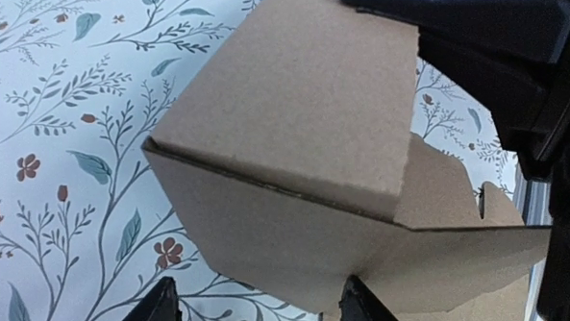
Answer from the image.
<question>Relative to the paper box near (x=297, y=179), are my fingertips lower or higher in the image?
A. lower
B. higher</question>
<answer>A</answer>
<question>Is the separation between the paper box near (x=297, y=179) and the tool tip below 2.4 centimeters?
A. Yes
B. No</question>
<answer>B</answer>
